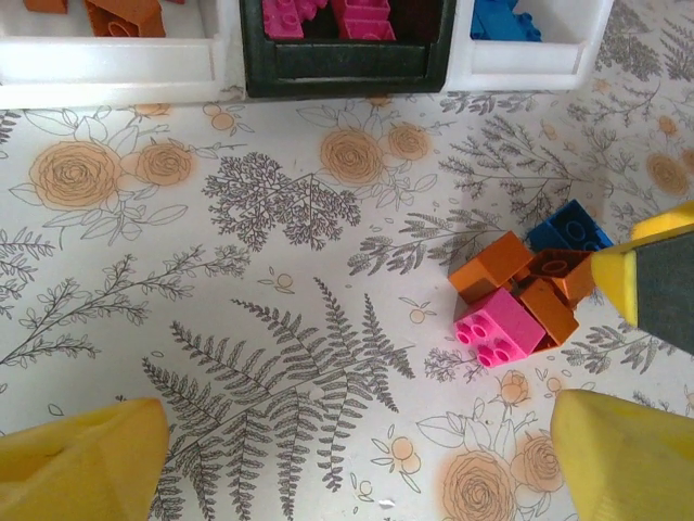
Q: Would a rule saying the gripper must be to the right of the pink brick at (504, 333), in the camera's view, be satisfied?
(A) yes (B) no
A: (B)
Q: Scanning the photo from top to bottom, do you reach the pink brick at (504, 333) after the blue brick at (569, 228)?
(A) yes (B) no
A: (A)
